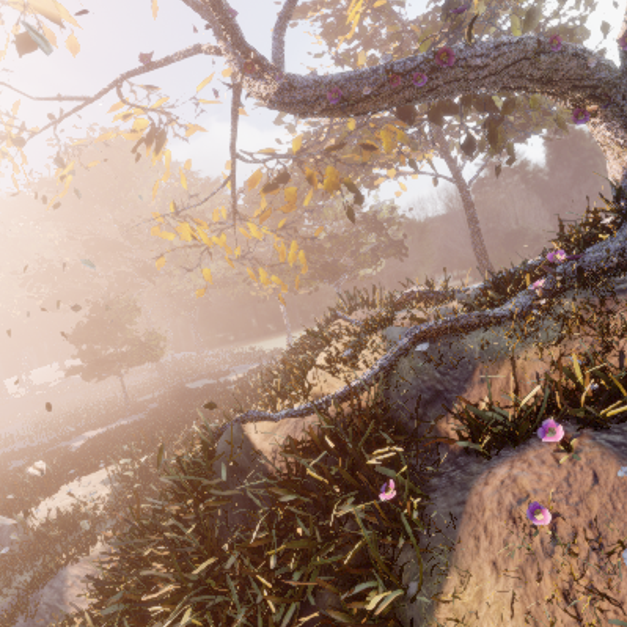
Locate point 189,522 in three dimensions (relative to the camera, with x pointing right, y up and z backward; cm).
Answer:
(-213, -359, -897)

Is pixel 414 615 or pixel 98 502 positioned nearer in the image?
pixel 414 615

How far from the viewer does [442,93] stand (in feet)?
33.8

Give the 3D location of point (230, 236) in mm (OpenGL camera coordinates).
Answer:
(-8937, 8456, -54268)

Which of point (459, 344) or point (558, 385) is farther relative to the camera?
point (459, 344)

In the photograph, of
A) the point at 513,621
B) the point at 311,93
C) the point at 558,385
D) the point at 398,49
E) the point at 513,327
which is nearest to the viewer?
the point at 513,621

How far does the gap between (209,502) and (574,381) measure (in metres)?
6.01

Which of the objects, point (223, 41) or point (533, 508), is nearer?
point (533, 508)

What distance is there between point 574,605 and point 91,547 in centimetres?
1587

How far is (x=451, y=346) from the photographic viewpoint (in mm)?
9671

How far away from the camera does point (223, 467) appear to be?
8.92 m

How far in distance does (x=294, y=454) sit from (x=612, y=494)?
4.88 meters

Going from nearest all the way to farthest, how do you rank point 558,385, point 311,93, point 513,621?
point 513,621 < point 558,385 < point 311,93

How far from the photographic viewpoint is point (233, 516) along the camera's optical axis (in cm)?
872

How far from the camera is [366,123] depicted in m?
18.4

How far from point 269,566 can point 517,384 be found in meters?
4.73

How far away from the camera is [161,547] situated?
1002cm

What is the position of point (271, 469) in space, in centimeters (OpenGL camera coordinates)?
(-73, -271, -902)

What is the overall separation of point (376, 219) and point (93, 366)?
2507cm

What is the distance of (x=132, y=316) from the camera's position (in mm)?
39329

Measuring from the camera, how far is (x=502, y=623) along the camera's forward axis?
18.6ft

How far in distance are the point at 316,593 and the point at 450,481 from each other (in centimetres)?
256

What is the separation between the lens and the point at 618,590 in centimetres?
524
